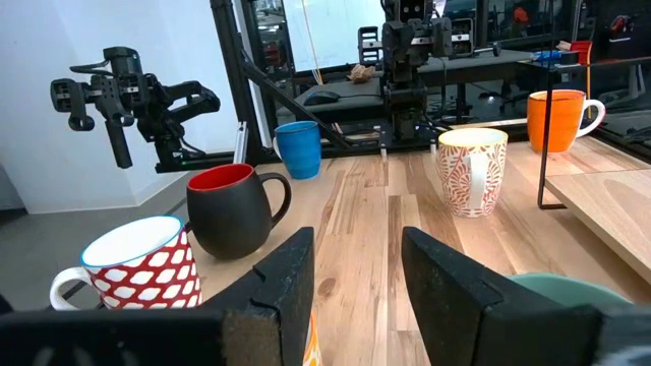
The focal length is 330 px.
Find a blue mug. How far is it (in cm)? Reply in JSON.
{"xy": [297, 140], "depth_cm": 64.7}
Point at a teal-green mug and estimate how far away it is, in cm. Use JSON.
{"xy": [573, 293], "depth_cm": 19.1}
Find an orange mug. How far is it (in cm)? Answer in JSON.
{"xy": [571, 103], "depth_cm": 56.3}
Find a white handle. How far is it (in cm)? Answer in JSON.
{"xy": [75, 273], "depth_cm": 27.3}
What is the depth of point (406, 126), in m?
0.72
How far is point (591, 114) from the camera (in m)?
0.61
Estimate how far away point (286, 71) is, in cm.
355.6
